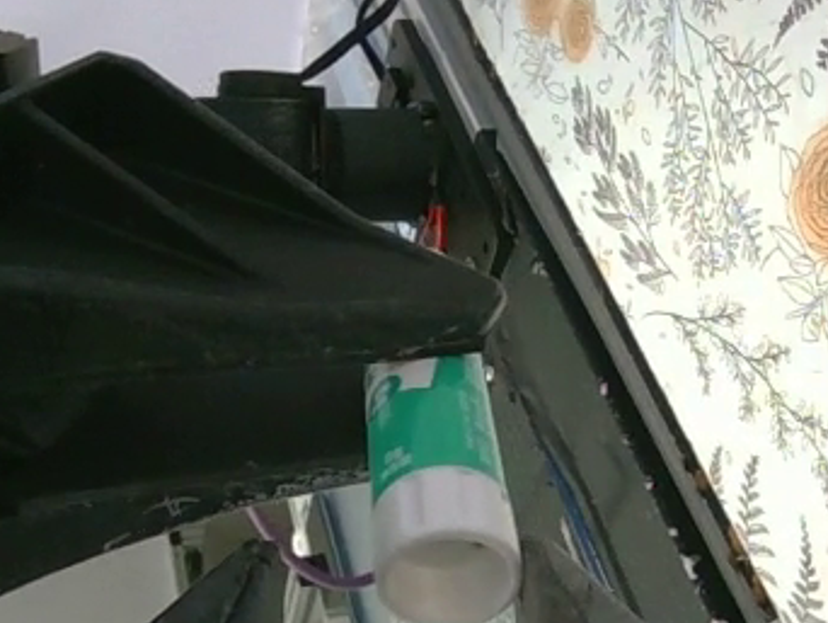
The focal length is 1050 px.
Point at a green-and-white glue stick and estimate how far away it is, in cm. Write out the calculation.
Location: (449, 556)
Edge pixels: (373, 495), (504, 487)
Apparent span = √((504 − 373)² + (495 − 487)²) = 131 px
Real span ≈ 1.8 cm
Distance = focal length × real span ÷ apparent span = 1050 × 1.8 ÷ 131 = 14.4 cm
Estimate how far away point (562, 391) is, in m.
0.48
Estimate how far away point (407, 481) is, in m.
0.14
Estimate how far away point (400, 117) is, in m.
0.56
